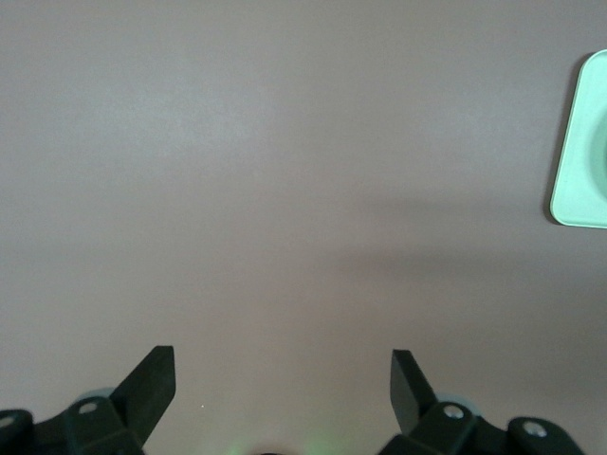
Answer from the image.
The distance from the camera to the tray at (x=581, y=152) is 57.4 cm.
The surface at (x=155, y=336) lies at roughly 63.8 cm from the camera.
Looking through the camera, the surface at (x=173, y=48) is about 54.8 cm away.
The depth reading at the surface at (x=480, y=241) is 60.5 cm.
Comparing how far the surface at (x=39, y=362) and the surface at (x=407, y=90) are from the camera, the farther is the surface at (x=39, y=362).
